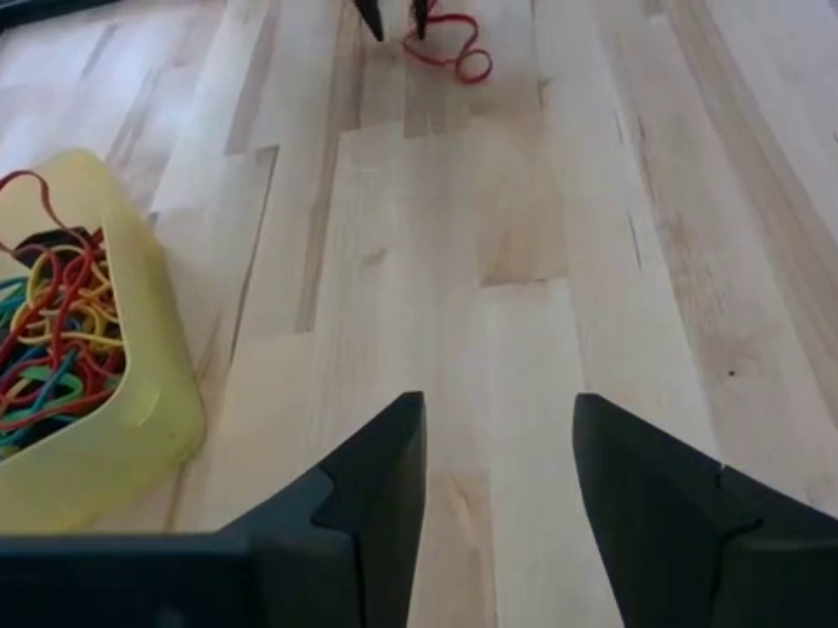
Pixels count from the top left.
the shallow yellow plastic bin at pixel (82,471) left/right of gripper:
left
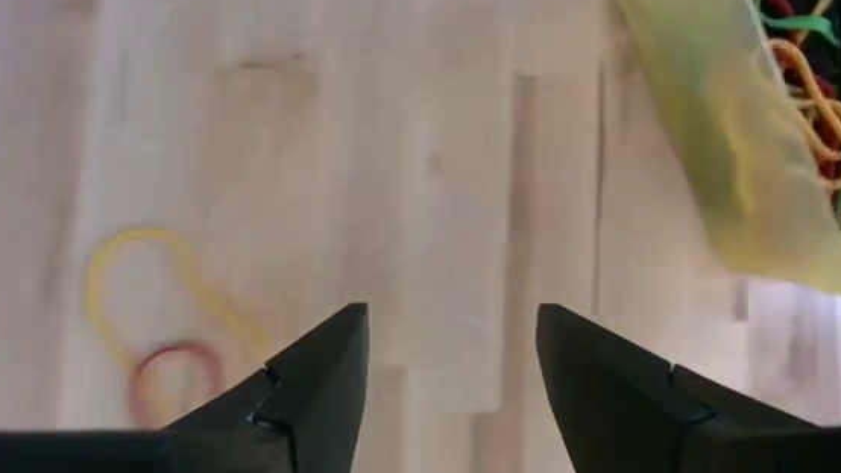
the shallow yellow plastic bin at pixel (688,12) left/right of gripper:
right
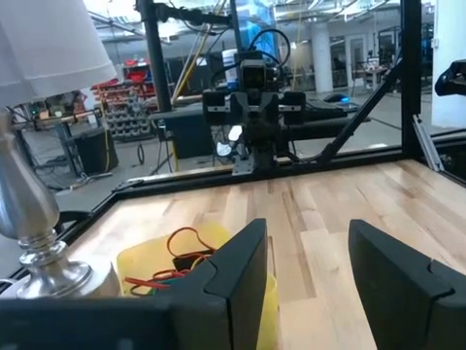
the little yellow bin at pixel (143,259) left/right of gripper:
left
